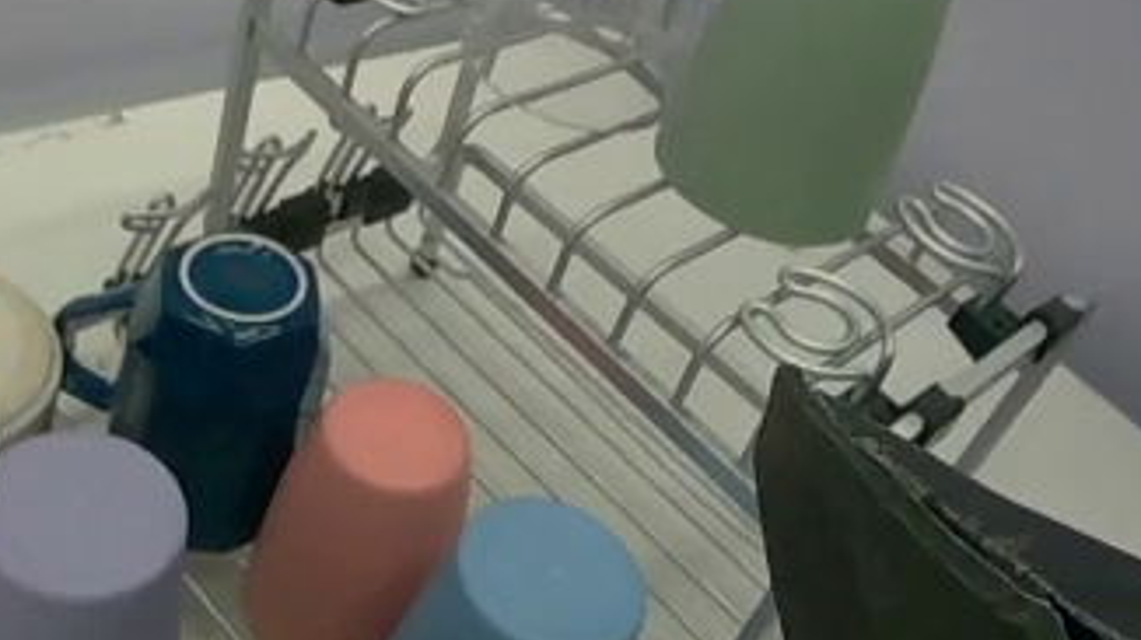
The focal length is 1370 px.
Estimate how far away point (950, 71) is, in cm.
93.8
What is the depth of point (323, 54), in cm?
91.6
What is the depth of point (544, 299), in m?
0.459
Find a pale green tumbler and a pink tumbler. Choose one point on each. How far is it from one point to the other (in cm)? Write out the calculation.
Pale green tumbler: pixel (789, 120), depth ≈ 42.4 cm
Pink tumbler: pixel (369, 508), depth ≈ 45.5 cm
Difference in the image plane ≈ 18.3 cm
Depth difference = 45.5 − 42.4 = 3.1 cm
Straight-line distance = √(difference in the image plane² + depth difference²) = √(18.3² + 3.1²) = 18.6 cm
